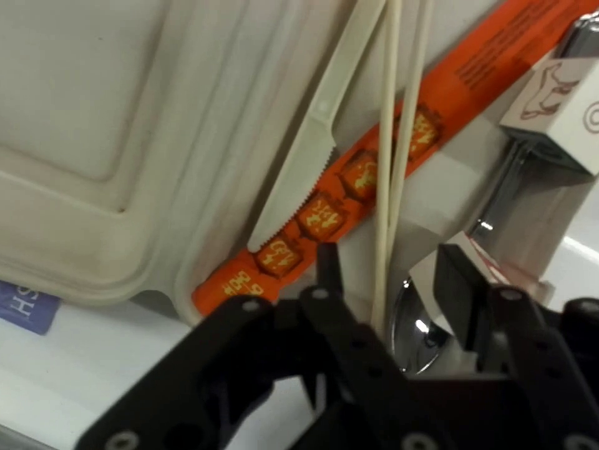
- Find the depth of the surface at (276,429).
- 26.5 cm
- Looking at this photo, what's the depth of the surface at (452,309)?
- 15.1 cm
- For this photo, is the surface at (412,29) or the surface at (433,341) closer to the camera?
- The surface at (412,29)
